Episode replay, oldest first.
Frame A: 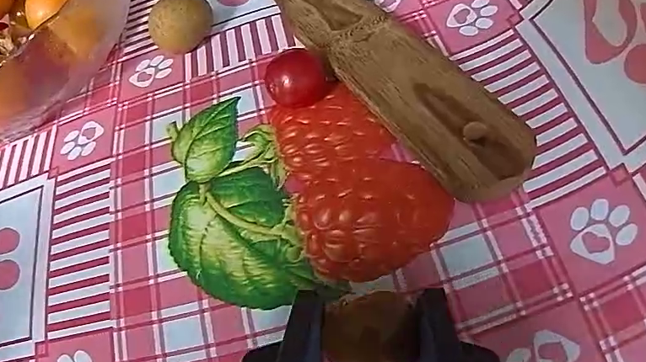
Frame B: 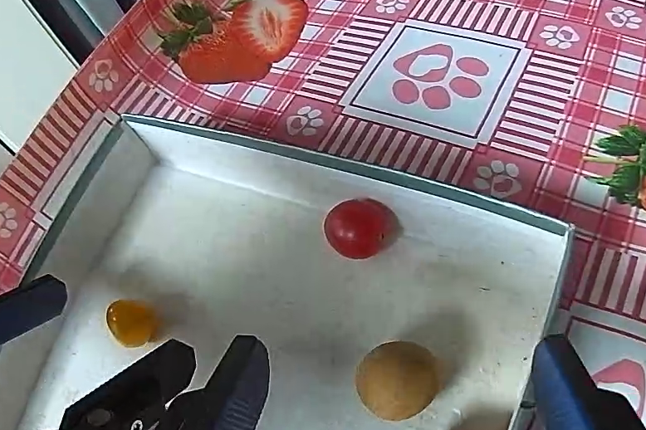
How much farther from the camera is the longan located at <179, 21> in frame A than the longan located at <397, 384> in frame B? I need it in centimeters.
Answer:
4 cm
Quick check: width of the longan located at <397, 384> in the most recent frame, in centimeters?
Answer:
About 3 cm
